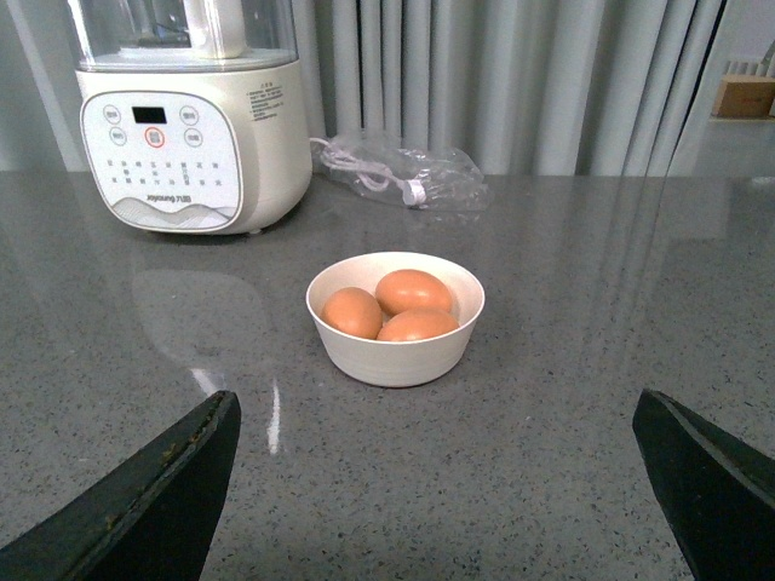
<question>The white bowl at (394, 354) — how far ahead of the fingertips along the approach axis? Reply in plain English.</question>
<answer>0.147 m along the approach axis.</answer>
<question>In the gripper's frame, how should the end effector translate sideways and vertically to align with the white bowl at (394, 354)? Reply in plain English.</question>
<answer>Shift 0.005 m to the left and 0.097 m down.</answer>
